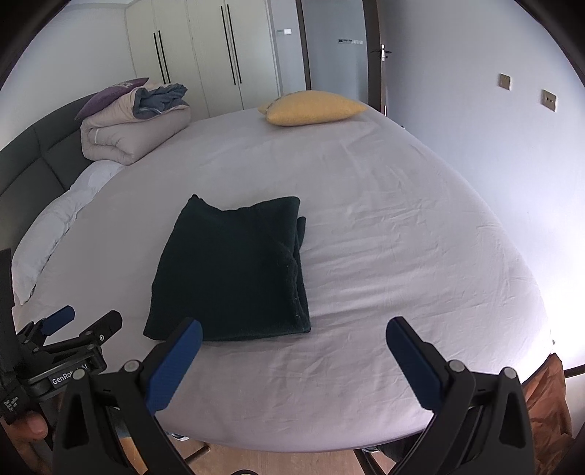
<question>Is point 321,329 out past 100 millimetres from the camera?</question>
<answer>Yes</answer>
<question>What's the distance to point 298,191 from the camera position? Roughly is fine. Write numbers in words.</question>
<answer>Five hundred eight millimetres</answer>
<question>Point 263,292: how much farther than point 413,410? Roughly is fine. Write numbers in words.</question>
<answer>One hundred sixteen millimetres</answer>
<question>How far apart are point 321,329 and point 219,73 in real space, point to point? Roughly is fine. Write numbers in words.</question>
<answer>Two thousand four hundred fifty-one millimetres</answer>
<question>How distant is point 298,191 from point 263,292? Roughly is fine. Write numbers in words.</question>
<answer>Two hundred eighty-six millimetres</answer>
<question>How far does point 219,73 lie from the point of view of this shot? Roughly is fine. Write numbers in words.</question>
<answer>One thousand six hundred forty-nine millimetres</answer>
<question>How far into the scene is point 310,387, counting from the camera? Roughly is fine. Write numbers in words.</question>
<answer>Two hundred twenty-nine millimetres</answer>
